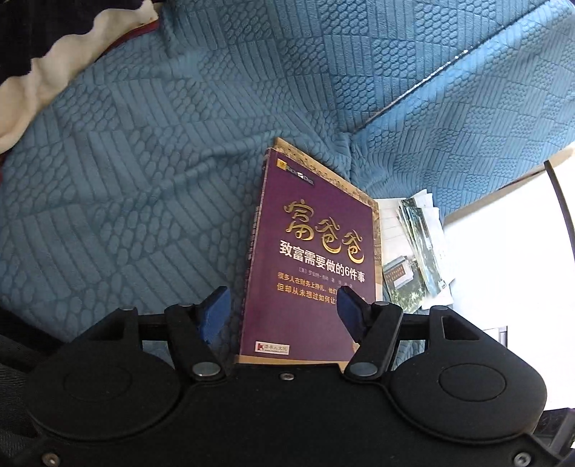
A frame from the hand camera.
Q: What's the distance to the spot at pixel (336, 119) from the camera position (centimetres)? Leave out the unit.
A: 40.2
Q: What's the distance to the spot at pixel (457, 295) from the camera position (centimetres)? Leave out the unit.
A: 60.4
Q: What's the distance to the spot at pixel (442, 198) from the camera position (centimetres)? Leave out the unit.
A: 56.2
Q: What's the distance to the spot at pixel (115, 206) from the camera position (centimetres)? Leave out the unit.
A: 17.3
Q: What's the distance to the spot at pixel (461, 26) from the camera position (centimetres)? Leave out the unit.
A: 23.1
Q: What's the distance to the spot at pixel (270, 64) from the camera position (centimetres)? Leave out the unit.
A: 32.9
